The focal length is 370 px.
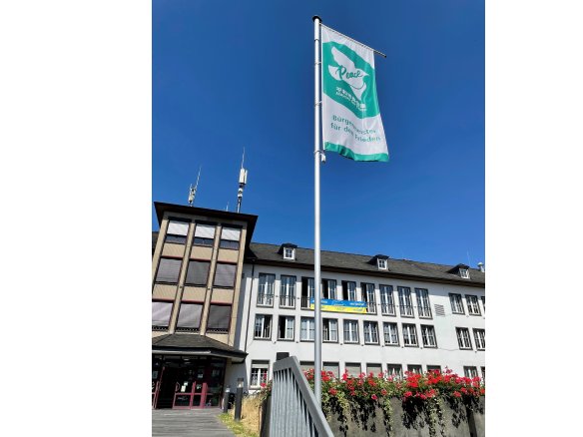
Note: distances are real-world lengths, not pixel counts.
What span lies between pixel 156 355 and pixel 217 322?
11.9ft

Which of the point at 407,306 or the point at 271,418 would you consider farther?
the point at 407,306

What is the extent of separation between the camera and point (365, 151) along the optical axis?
5.45 metres

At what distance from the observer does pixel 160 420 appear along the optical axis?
951 cm

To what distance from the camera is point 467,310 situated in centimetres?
2659

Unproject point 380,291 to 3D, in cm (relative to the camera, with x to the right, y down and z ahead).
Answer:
(624, 512, 2533)

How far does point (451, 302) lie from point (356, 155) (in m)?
24.8

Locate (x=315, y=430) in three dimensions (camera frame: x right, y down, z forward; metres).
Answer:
(0.19, 1.62, 2.80)

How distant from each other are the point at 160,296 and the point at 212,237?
4.48m

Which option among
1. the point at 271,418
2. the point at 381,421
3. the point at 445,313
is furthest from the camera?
the point at 445,313

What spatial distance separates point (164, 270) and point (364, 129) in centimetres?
1835

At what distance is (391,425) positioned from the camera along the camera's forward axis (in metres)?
6.33

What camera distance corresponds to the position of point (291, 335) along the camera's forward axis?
22.3m

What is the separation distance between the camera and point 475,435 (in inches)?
273

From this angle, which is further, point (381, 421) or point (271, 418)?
point (381, 421)

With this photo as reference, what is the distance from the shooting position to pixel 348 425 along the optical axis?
6.06m

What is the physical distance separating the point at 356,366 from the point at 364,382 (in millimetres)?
17233

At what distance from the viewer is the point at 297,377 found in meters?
3.26

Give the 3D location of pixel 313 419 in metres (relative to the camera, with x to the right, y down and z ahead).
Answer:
(0.17, 1.54, 2.81)

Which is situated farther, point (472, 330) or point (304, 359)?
point (472, 330)

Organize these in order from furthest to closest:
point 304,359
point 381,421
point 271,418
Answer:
point 304,359 > point 381,421 > point 271,418

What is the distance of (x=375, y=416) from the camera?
20.6ft

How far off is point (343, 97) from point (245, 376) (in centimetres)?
1821
